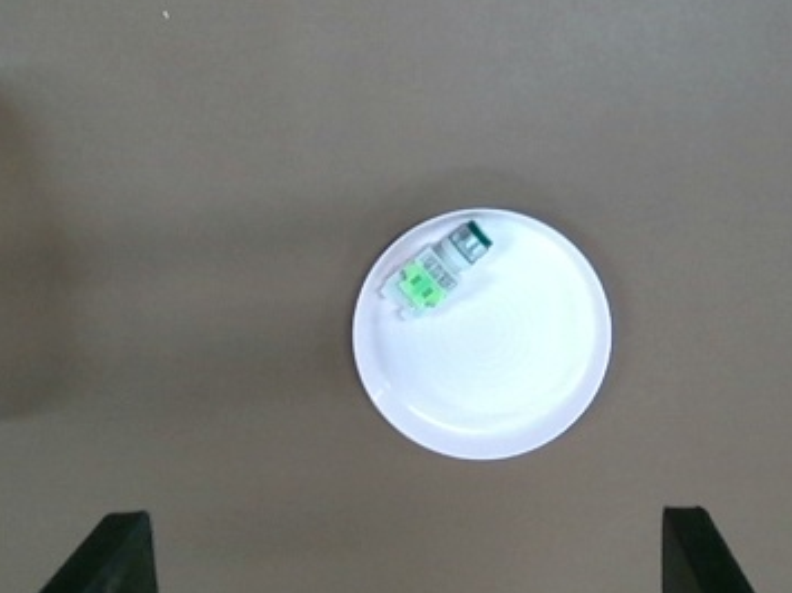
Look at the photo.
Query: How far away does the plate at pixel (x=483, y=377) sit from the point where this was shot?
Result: 0.637 m
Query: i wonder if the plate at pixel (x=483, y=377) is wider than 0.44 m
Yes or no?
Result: no
